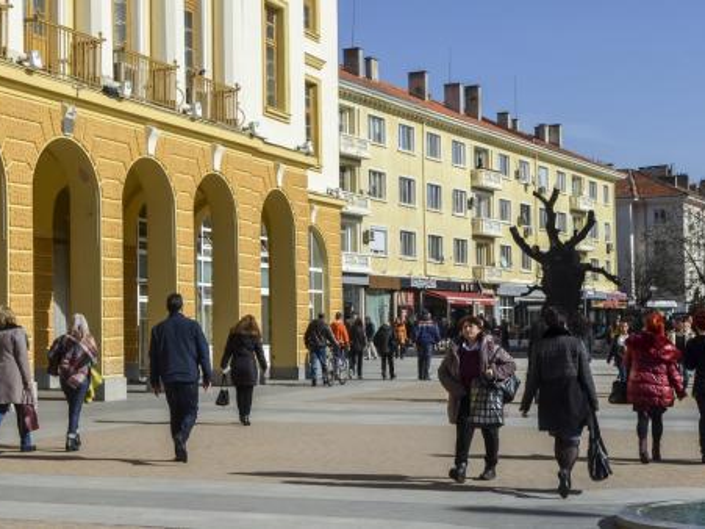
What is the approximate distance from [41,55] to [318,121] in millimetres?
13429

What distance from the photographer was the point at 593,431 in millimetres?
12347

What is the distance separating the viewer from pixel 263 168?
31.9m

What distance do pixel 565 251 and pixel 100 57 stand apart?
9.19 metres

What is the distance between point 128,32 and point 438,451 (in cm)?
1414

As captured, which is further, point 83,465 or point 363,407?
point 363,407

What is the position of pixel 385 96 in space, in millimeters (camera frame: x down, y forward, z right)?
(-8355, 70446, 1632)

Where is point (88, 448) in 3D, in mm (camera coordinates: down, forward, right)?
(2137, 16469, -3074)

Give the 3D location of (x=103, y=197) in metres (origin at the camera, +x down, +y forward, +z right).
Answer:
(-1.18, 25.24, -4.43)

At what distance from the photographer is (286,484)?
1283 cm

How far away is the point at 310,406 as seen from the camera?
24.4 metres

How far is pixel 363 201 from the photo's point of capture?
6775 centimetres

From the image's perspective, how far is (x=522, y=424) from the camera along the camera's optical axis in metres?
19.9

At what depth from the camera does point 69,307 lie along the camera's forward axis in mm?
30127

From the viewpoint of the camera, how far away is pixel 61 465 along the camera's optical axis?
14595 millimetres

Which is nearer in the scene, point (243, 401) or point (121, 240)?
point (243, 401)

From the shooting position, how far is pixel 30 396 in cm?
1583

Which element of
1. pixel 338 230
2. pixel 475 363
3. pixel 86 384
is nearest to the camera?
pixel 475 363

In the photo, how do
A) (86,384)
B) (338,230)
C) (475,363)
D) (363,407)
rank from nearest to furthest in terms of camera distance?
(475,363) → (86,384) → (363,407) → (338,230)

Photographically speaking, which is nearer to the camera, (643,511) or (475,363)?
(643,511)

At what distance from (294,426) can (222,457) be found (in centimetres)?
443

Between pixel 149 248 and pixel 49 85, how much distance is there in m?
5.44

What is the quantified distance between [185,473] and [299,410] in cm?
948
